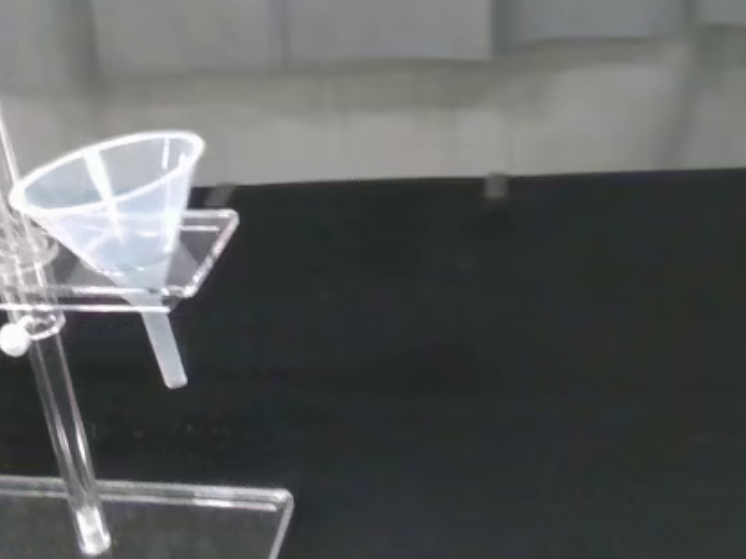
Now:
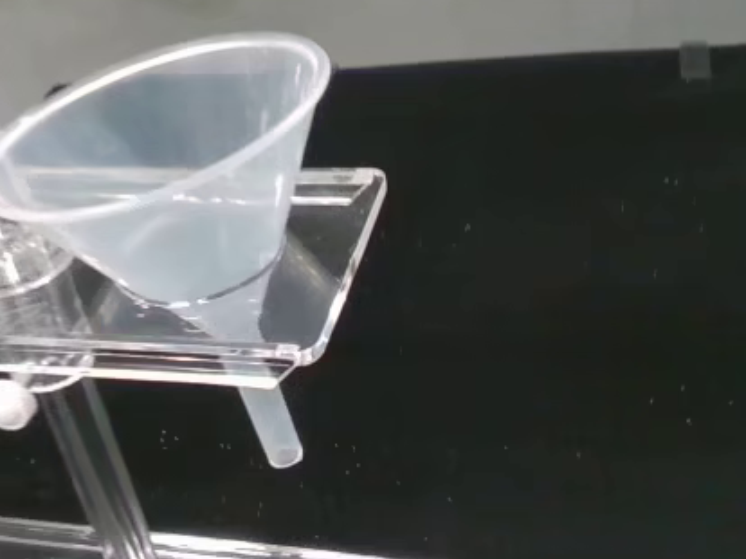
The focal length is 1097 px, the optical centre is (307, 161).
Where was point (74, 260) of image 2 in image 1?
[58, 250]
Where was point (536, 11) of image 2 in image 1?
[405, 153]
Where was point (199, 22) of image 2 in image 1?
hidden
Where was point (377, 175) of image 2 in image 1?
[232, 213]
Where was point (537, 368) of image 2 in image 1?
[355, 377]
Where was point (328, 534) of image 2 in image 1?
[205, 476]
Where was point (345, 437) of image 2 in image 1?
[220, 421]
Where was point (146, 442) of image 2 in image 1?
hidden
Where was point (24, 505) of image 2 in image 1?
out of view
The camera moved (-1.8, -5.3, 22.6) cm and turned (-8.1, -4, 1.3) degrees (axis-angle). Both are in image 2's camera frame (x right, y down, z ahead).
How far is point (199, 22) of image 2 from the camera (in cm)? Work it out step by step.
In image 1: hidden, so can't triangulate
Depth by eye ≈ 127.3 cm
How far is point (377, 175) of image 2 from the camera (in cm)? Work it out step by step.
In image 1: (232, 213)
Lens distortion: small
Corrected for the turn = (232, 213) rotated by (8.1, 4, -1.3) degrees = (308, 58)
Parallax in y = 58 - 175 = -117 px
Pixels from centre = 58 - 161 = -103 px
Depth = (focal length * move down - pixels from centre * move ahead) / parallax = (1097 * (-5.3) - (-103) * 22.6) / (-117) = (-5814.1 - (-2327.8)) / (-117) = -3486.3 / (-117) = 29.8 cm
